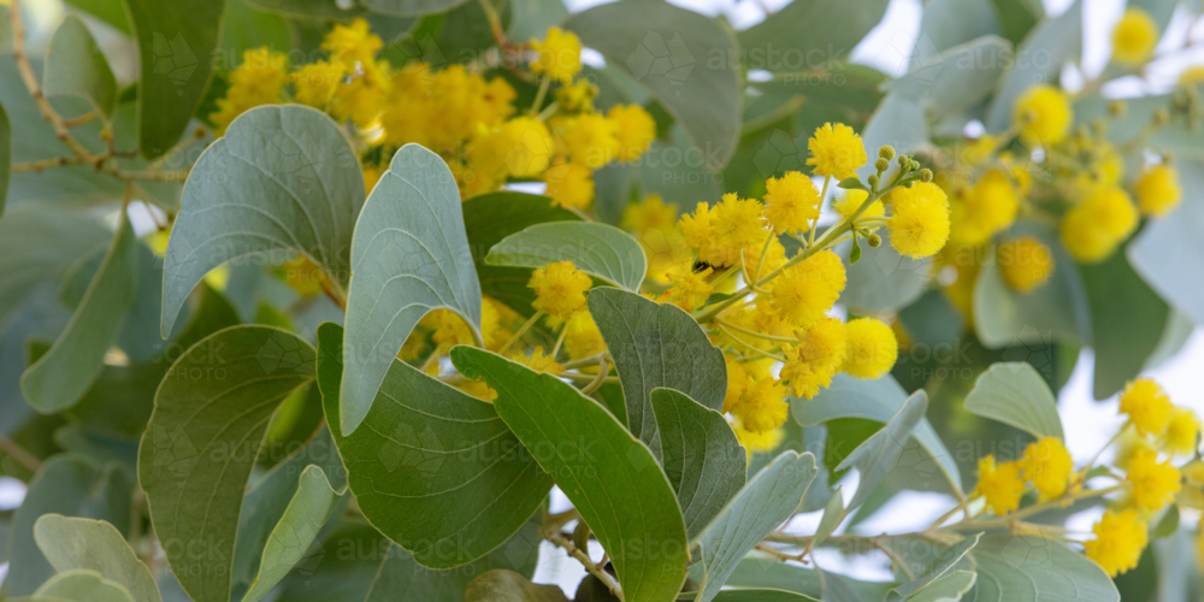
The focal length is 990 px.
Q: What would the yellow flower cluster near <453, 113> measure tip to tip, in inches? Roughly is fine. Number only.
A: 3
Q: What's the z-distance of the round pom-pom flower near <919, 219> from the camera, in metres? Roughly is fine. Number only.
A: 0.11
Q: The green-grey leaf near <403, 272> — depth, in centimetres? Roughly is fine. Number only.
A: 11
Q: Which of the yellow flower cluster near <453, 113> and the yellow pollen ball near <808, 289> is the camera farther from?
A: yellow flower cluster
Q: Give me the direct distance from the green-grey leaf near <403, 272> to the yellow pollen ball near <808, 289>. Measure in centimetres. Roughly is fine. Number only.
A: 5
